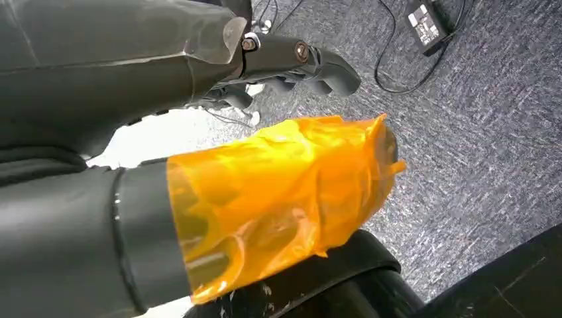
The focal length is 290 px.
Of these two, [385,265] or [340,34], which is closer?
[385,265]

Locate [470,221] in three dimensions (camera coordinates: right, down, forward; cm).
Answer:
(32.3, 10.7, 49.1)

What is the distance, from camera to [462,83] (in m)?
0.510

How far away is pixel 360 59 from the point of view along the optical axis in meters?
0.683

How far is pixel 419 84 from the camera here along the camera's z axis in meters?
0.570

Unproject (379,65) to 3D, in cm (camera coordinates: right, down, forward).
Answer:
(21.3, -21.6, 64.4)

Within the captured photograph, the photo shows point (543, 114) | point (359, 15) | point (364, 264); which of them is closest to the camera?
point (364, 264)

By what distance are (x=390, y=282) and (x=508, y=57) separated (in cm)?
53.7

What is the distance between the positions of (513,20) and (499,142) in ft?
0.657

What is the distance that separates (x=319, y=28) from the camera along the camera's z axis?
2.608 ft

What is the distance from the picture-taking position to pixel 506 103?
460 mm

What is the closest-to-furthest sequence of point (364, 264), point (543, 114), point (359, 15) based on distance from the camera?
point (364, 264)
point (543, 114)
point (359, 15)

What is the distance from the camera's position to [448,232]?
1.701 feet

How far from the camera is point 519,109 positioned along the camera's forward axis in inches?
17.59

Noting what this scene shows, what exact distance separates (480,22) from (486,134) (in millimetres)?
199

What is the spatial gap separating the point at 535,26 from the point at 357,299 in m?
0.569

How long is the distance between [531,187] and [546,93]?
0.473 feet

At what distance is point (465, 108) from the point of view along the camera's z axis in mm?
506

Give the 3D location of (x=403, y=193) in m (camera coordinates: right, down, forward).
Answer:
(0.244, 0.068, 0.586)

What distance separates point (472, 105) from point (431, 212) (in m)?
0.210

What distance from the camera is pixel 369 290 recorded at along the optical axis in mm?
89

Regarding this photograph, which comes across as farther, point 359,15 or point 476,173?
point 359,15

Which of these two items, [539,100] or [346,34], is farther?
[346,34]
